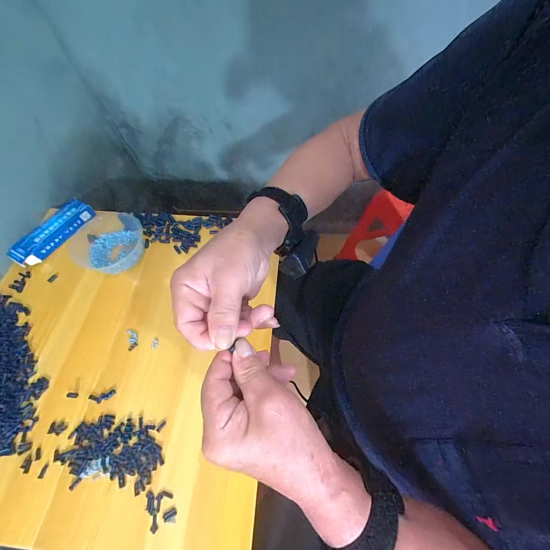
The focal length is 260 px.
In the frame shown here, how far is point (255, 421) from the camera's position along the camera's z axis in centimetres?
17.7

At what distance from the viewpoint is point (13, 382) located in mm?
437

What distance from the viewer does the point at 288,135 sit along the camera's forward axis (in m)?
0.792

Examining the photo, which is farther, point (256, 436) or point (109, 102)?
point (109, 102)

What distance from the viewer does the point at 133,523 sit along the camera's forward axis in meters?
0.363

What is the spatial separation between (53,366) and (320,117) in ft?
2.878

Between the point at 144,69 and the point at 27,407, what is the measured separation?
73.0 centimetres

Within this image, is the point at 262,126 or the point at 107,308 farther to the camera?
the point at 262,126

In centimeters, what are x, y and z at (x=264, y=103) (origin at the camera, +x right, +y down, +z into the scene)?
(-2.8, -44.3, 66.0)

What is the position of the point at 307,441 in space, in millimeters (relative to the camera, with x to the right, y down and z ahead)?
(22, 116, 179)

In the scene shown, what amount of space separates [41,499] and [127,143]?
0.907 meters

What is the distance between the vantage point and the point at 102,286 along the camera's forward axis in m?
0.519

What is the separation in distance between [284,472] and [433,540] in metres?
0.116

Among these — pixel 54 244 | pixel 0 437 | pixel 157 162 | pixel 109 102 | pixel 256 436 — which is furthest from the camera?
pixel 157 162

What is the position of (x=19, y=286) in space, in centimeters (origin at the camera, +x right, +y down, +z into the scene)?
(-53.0, 2.4, 52.5)

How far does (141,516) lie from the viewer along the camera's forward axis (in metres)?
0.366

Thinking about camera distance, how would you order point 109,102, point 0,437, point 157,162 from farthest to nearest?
point 157,162 → point 109,102 → point 0,437

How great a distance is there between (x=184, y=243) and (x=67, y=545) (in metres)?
0.500

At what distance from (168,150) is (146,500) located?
0.909 metres

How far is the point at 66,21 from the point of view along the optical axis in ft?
1.675

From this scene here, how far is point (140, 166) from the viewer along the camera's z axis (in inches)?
36.16

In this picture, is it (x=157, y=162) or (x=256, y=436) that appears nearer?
(x=256, y=436)

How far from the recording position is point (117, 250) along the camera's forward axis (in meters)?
0.567
